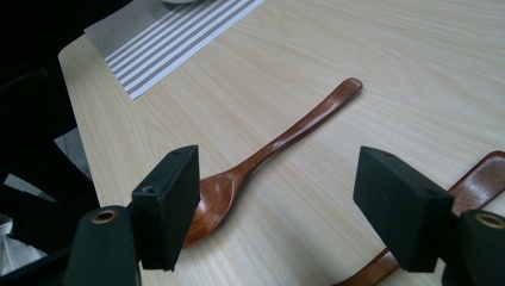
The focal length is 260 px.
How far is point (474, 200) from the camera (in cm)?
12.6
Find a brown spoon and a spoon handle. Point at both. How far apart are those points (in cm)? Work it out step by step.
Brown spoon: pixel (219, 186), depth ≈ 17.4 cm
Spoon handle: pixel (348, 89), depth ≈ 18.9 cm
Difference in the image plane ≈ 11.5 cm
Depth difference = 18.9 - 17.4 = 1.5 cm
Total distance = √(difference in the image plane² + depth difference²) = √(11.5² + 1.5²) = 11.6 cm
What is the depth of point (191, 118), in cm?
24.1
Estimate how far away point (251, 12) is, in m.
0.317
